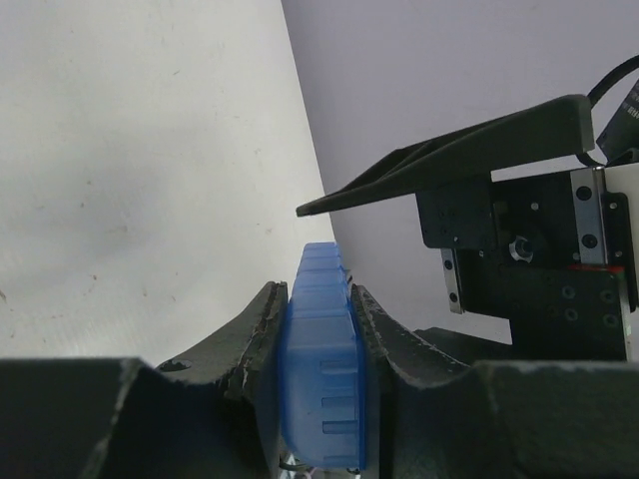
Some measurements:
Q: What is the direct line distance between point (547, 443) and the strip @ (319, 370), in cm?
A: 7.3 centimeters
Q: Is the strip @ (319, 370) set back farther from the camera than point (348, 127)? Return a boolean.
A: False
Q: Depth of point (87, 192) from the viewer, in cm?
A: 25.4 centimeters
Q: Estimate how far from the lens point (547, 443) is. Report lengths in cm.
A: 2.9 centimeters
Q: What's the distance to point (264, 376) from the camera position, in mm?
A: 79 millimeters
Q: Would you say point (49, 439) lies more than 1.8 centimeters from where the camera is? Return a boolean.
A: True
